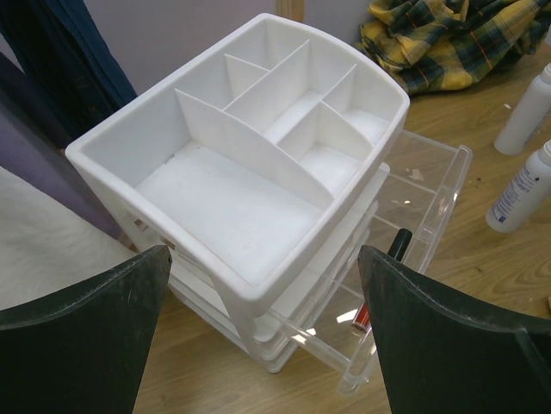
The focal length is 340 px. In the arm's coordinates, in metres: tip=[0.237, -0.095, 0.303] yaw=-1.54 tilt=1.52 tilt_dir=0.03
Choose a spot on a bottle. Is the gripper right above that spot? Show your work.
Bottle: at (529, 189)
Where the gripper would land: (286, 382)
Error right in the picture ~ 0.300 m
Error up in the picture ~ 0.189 m
Picture right, in the arm's axes = (cos(yaw), sin(yaw)) = (cos(-1.54), sin(-1.54)) = (0.031, -1.000)
Picture up, in the arm's axes = (-sin(yaw), cos(yaw)) = (1.000, 0.031)
Move = error right * picture right + error up * picture up = 0.300 * (0.031, -1.000) + 0.189 * (1.000, 0.031) = (0.198, -0.294) m
New position = tip + move = (0.237, -0.095) + (0.198, -0.294) = (0.435, -0.389) m
Length of the move = sqrt(0.198**2 + (-0.294)**2) = 0.354 m
Lined up (within 0.02 m)? 0.354 >= 0.02, so no
